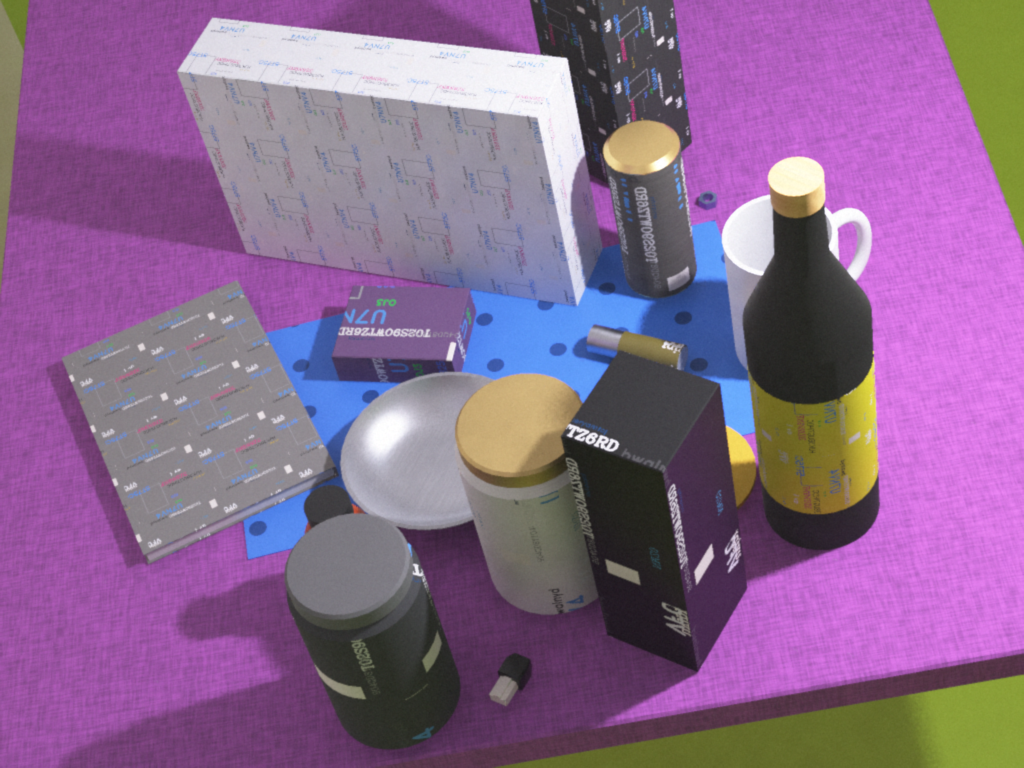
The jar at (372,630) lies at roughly 1.1 meters from the camera.
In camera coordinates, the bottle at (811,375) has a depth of 1.1 meters.
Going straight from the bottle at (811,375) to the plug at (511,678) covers 0.3 meters.
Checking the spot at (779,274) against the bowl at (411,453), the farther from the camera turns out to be the bowl at (411,453).
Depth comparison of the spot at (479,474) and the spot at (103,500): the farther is the spot at (103,500).
